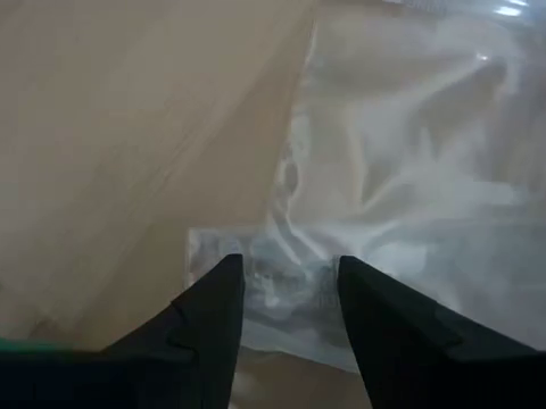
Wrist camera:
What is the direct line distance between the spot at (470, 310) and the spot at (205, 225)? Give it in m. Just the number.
0.080
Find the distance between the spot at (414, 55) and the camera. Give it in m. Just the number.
0.124
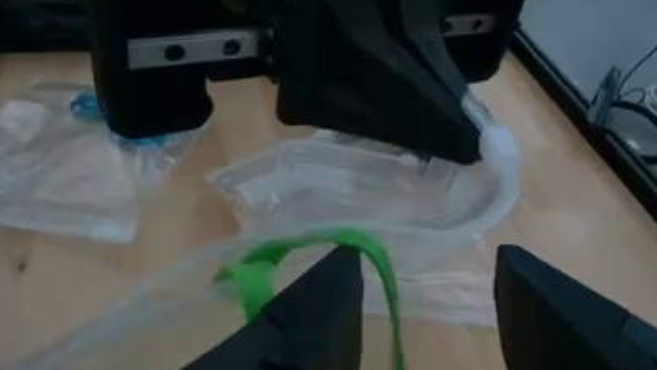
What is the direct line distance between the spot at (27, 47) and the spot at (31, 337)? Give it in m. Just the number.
0.292
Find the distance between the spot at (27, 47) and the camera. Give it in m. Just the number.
0.498
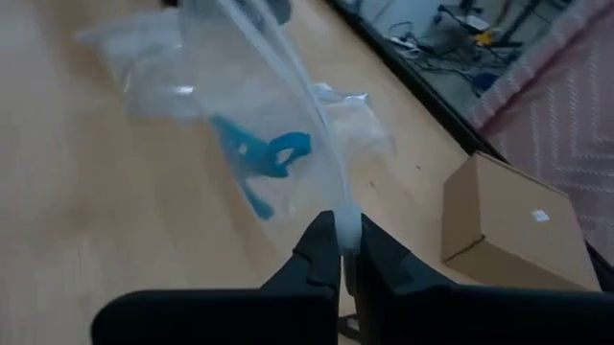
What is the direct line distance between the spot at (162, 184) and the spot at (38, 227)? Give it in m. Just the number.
0.077
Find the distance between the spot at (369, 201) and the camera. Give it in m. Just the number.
0.292
